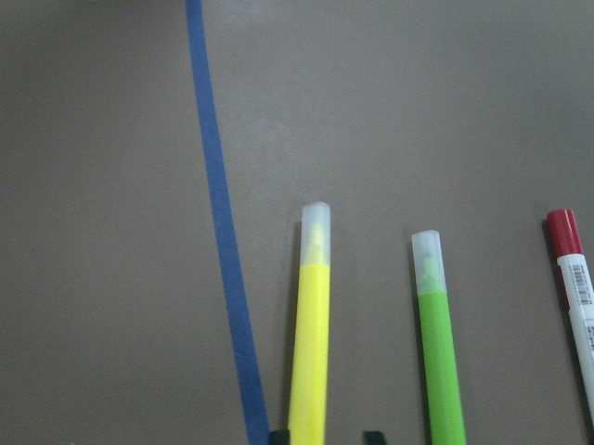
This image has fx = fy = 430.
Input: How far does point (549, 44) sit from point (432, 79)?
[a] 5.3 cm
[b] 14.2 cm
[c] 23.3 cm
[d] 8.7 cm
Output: [b] 14.2 cm
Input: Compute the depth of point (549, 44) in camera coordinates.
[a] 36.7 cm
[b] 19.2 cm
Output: [a] 36.7 cm
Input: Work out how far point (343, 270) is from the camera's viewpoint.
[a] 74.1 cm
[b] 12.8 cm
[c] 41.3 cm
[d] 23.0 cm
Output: [d] 23.0 cm
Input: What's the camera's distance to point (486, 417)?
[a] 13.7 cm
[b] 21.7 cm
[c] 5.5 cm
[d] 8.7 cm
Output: [b] 21.7 cm
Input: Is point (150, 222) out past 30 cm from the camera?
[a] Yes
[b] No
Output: [b] No
